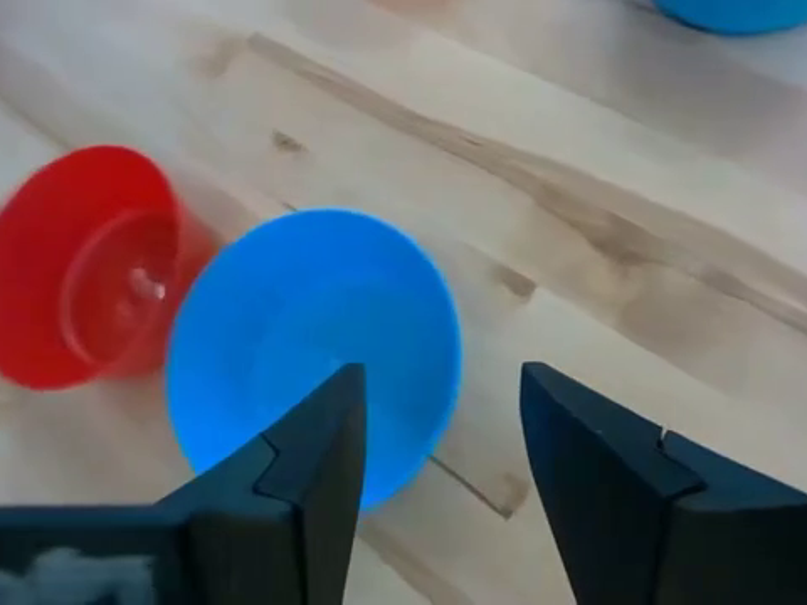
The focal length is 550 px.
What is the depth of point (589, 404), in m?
0.09
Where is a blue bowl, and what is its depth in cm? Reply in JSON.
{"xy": [318, 296], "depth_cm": 25.7}
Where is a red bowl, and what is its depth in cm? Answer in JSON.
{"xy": [98, 249], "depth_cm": 30.4}
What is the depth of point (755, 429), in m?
0.20
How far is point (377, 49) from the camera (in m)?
0.30
